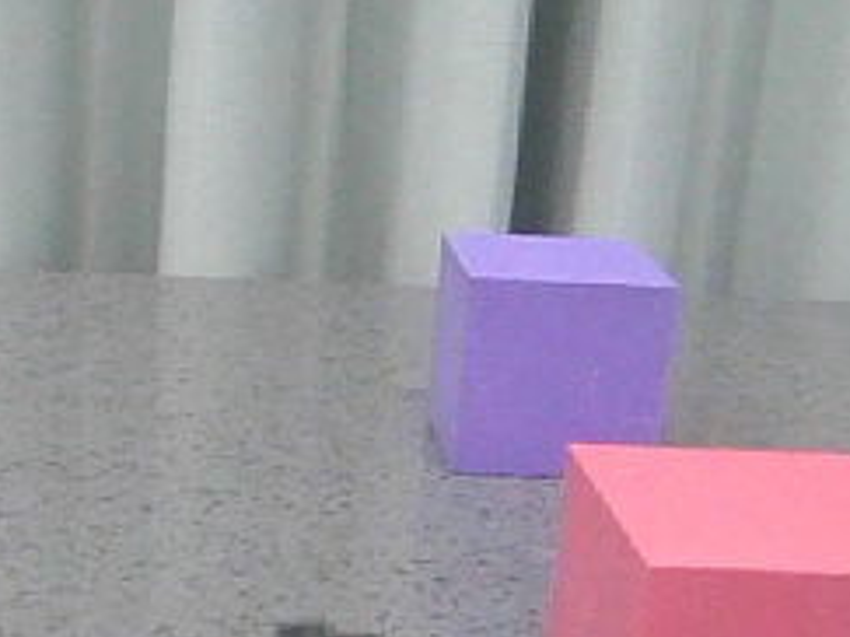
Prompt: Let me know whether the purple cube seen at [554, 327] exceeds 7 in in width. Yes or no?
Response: No

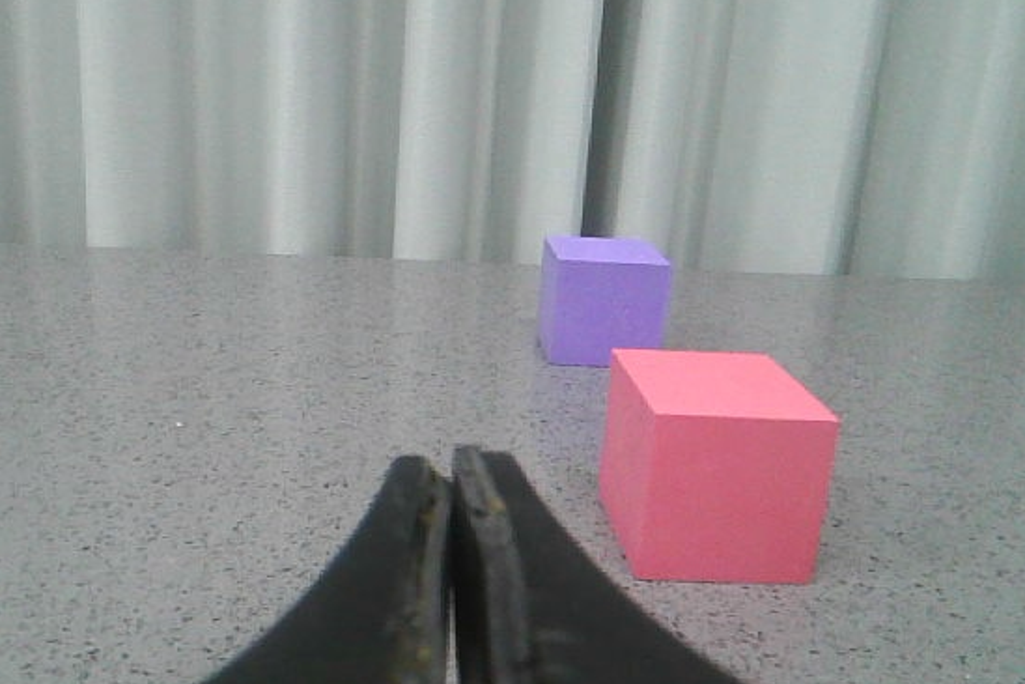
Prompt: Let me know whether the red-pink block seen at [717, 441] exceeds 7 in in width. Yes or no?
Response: No

